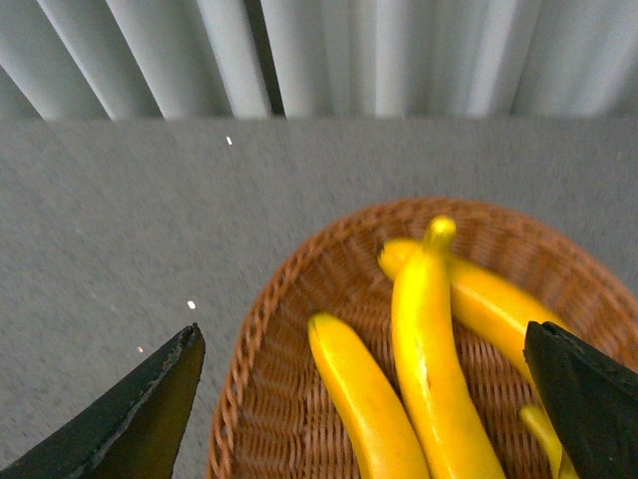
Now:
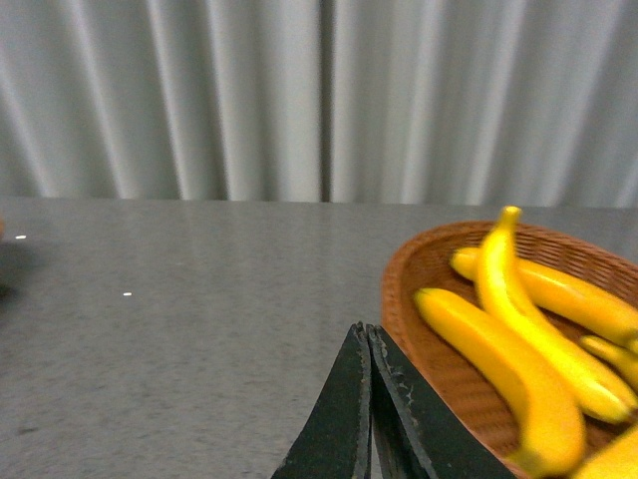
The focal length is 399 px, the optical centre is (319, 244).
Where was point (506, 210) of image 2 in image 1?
[433, 226]
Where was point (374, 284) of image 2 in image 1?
hidden
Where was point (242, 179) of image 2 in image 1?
[170, 89]
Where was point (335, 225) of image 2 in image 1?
[275, 159]
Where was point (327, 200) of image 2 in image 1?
[282, 112]
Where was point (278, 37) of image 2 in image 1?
out of view
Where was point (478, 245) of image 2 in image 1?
[424, 233]
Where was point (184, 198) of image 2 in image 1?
[111, 117]
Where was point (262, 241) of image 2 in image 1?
[179, 192]
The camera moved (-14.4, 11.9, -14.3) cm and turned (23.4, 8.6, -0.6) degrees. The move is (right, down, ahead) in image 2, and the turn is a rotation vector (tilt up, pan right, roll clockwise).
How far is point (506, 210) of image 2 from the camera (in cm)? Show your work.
Same point in image 1: (433, 226)
Lens distortion: small
Without the rotation = (433, 226) rotated by (-23.4, -8.6, 0.6) degrees = (374, 395)
Disparity in y = 395 - 210 = 185 px
Pixels from centre = 395 - 244 = 151 px
Depth = (focal length * move down - pixels from centre * move ahead) / disparity = (399 * 11.9 - 151 * (-14.3)) / 185 = (4748.1 - (-2159.3)) / 185 = 6907.4 / 185 = 37.3 cm
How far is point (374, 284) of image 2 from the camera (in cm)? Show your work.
Same point in image 1: hidden, so can't triangulate
Estimated depth ≈ 45.5 cm
